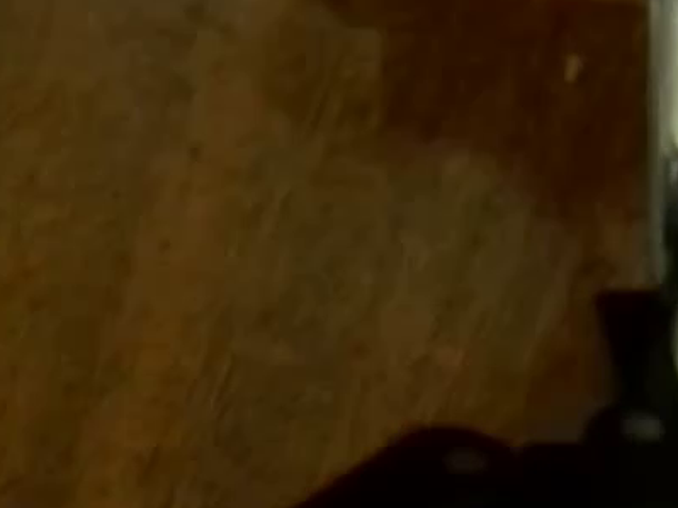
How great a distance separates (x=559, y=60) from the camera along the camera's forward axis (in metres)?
0.19

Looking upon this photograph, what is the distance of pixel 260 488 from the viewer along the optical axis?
22.1cm

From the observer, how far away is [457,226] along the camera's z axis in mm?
200

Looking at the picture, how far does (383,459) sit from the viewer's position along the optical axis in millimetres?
122

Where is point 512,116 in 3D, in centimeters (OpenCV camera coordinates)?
(2.7, -2.1, 19.2)

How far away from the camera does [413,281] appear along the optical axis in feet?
0.67

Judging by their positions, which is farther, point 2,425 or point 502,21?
point 2,425

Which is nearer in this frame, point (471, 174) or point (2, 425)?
point (471, 174)

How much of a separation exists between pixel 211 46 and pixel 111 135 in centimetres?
2.1

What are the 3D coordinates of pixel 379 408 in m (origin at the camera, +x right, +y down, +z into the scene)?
(0.007, 0.027, 0.214)

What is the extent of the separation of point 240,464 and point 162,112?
64 millimetres

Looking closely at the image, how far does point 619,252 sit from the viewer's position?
0.660 ft

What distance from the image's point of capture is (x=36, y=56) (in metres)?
0.19

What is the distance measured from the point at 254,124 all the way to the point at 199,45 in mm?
15

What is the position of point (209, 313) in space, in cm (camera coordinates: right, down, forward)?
(-2.1, 1.0, 20.8)

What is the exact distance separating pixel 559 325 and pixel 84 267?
0.08m

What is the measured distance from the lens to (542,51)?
0.616 feet

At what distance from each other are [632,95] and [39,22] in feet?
0.30

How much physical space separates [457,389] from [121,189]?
0.213 feet

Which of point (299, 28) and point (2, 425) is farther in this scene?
point (2, 425)

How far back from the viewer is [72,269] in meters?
0.20
